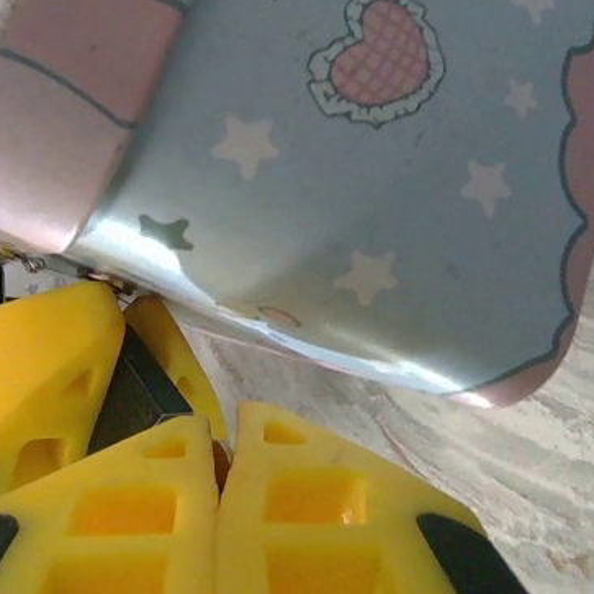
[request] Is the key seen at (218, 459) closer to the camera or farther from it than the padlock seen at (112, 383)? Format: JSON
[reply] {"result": "closer"}
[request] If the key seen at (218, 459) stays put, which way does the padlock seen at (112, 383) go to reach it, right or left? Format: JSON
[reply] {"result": "right"}
